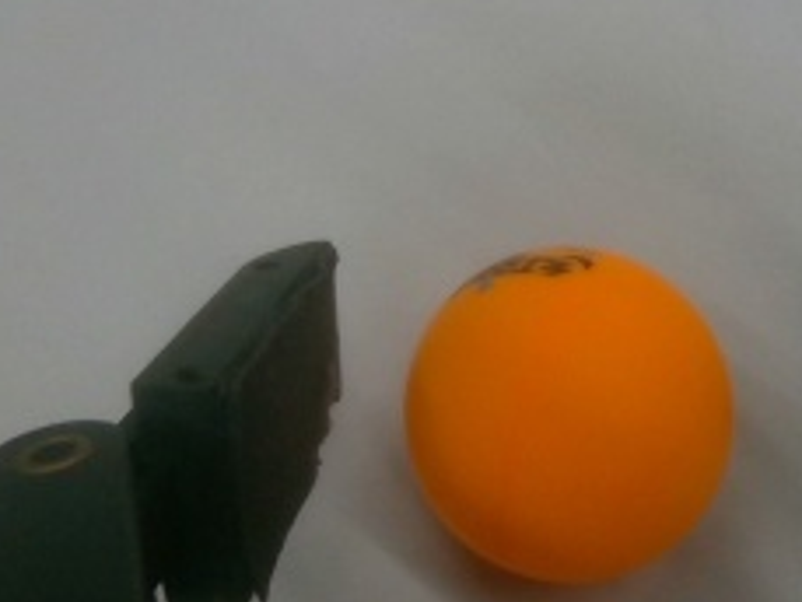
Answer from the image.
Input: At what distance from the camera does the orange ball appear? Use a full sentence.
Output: The orange ball lies at roughly 8.4 cm from the camera.
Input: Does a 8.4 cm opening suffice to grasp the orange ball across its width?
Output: yep
